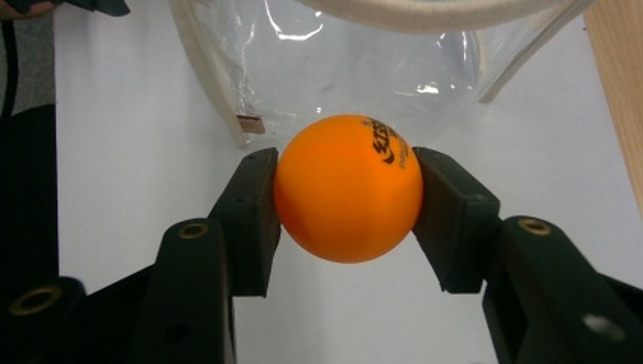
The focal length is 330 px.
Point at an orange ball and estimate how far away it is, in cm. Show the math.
Location: (346, 191)
Endpoints: (275, 188), (422, 188)
Apparent span = 422 - 275 = 147 px
Physical span ≈ 4.1 cm
Depth = focal length * physical span / apparent span = 330 * 4.1 / 147 = 9.2 cm
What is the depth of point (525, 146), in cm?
28.8
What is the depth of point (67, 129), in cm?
29.7
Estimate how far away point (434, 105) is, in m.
0.29
